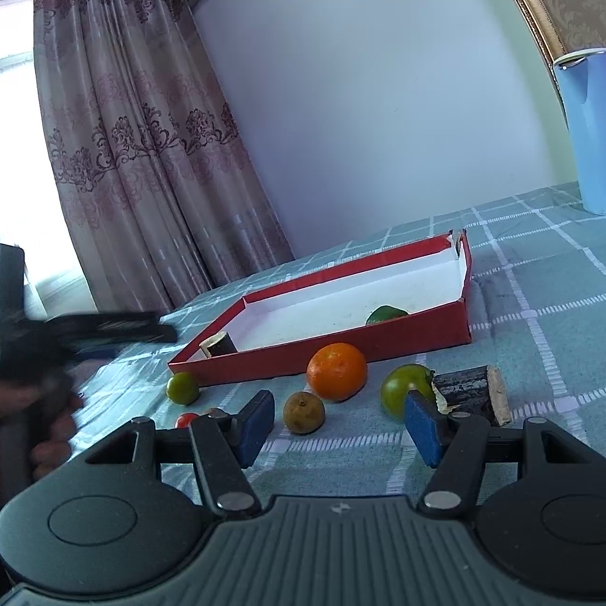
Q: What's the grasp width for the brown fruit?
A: Approx. 28 millimetres
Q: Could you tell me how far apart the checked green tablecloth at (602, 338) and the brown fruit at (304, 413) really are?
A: Approx. 205 millimetres
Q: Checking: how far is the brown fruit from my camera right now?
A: Approx. 220 millimetres
